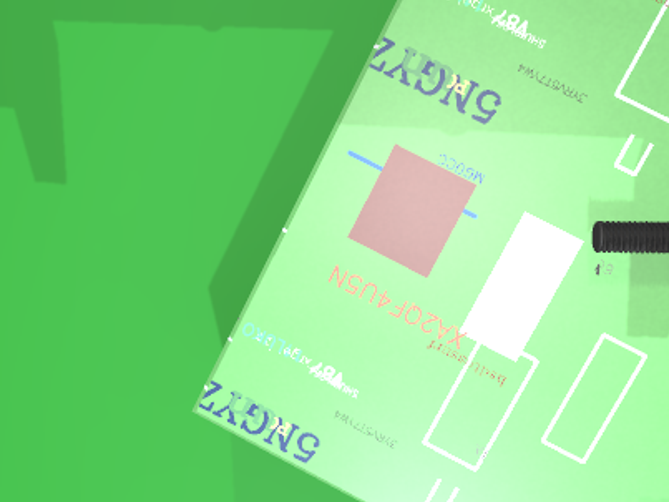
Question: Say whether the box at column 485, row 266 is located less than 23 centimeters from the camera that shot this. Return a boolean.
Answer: true

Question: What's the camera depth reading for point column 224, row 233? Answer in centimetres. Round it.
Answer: 15 centimeters

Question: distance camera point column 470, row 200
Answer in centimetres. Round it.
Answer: 12 centimeters

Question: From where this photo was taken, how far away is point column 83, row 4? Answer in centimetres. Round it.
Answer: 15 centimeters

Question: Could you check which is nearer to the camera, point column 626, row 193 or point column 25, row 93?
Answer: point column 626, row 193

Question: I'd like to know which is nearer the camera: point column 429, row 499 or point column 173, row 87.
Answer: point column 429, row 499

